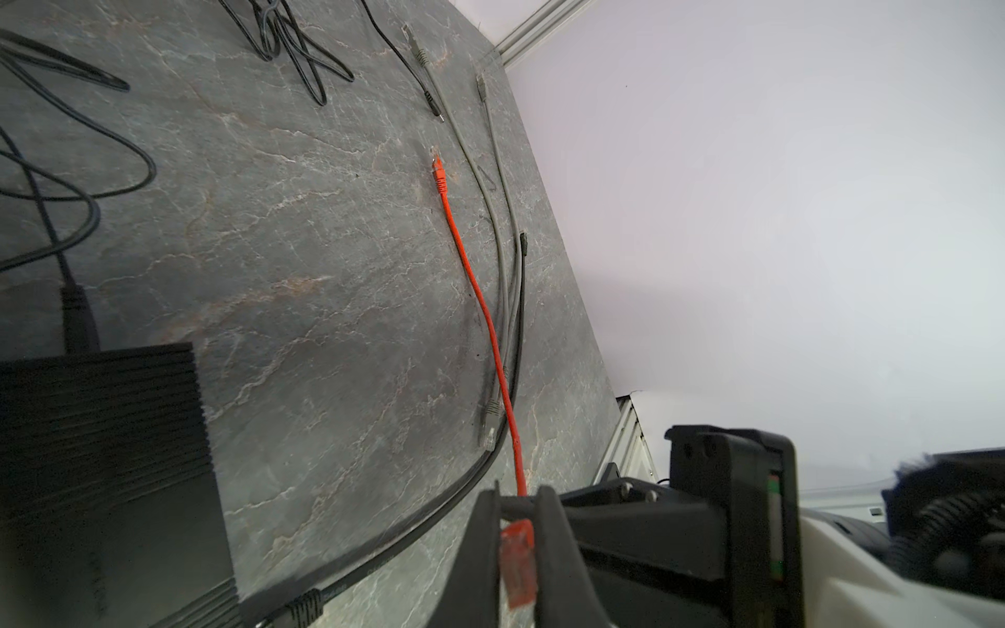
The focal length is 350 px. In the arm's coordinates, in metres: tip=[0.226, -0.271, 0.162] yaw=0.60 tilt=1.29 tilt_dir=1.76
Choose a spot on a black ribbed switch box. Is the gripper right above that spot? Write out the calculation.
Black ribbed switch box: pixel (113, 535)
Going straight down, the gripper lands at: (243, 543)
Error right in the picture ≈ -0.051 m
Error up in the picture ≈ -0.002 m
Picture right, in the arm's axes = (cos(yaw), sin(yaw)) = (cos(0.60), sin(0.60)) = (0.825, 0.565)
Picture up, in the arm's axes = (-sin(yaw), cos(yaw)) = (-0.565, 0.825)
Move = error right * picture right + error up * picture up = -0.051 * (0.825, 0.565) + (-0.002) * (-0.565, 0.825) = (-0.041, -0.030) m
Goal = tip + move = (0.226, -0.271) + (-0.041, -0.030) = (0.185, -0.301) m
Distance to move = sqrt((-0.041)^2 + (-0.030)^2) = 0.051 m
Lined up (within 0.02 m)? 0.051 >= 0.02, so no
